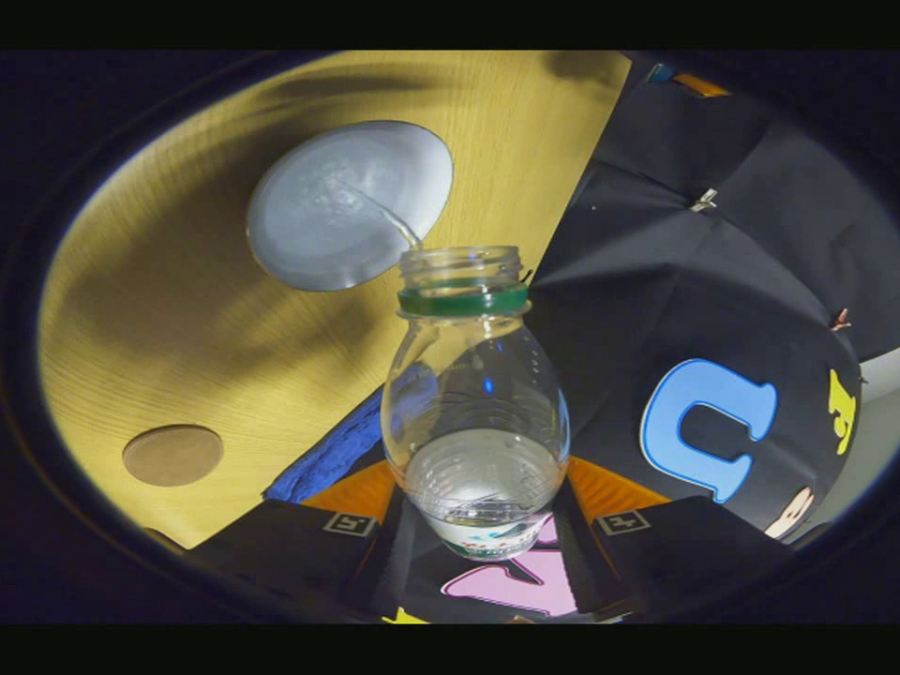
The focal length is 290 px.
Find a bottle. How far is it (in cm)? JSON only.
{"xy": [474, 411], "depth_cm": 8.5}
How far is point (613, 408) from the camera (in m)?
0.507
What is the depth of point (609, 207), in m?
0.533
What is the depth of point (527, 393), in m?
0.088
